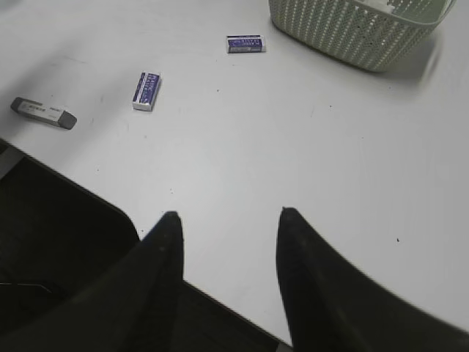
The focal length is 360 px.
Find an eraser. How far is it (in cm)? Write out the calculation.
Location: (45, 113)
Edge pixels: (11, 103), (75, 123)
Apparent size = √((75 - 11)² + (123 - 103)²) = 67 px
True size ≈ 6.5 cm
Depth = focal length · true size / apparent size = 360 · 6.5 / 67 = 34.9 cm
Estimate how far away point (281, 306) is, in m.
0.304
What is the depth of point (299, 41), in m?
0.462
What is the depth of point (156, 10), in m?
0.461
